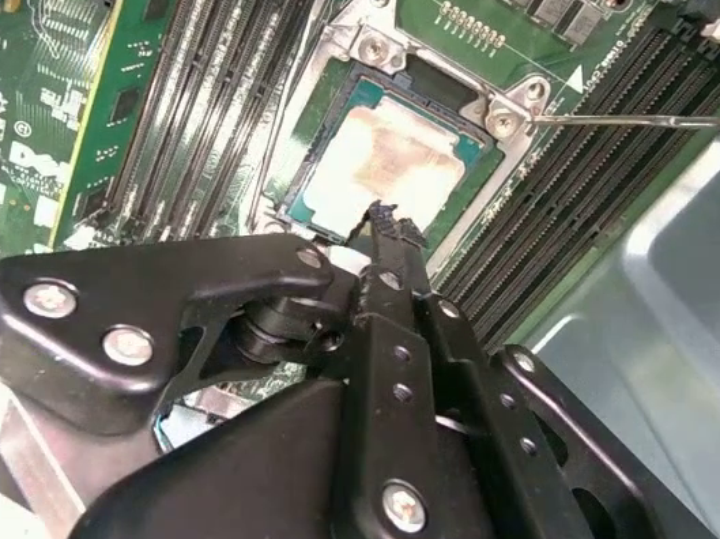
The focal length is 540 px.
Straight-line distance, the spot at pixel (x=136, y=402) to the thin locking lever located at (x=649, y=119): 169 mm.
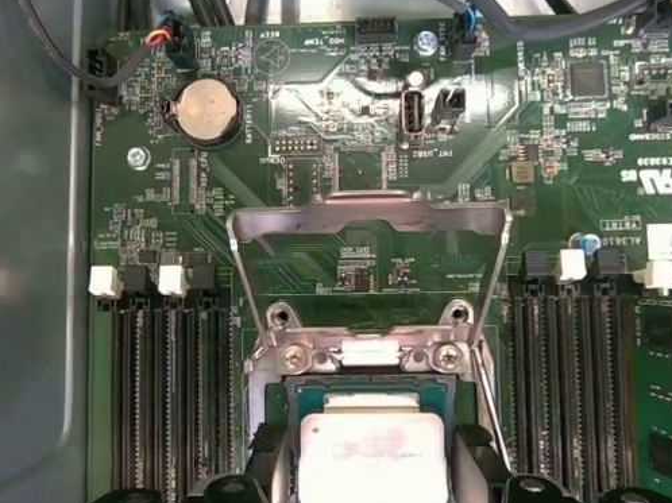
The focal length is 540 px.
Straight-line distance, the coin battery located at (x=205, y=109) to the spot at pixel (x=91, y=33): 50 mm.
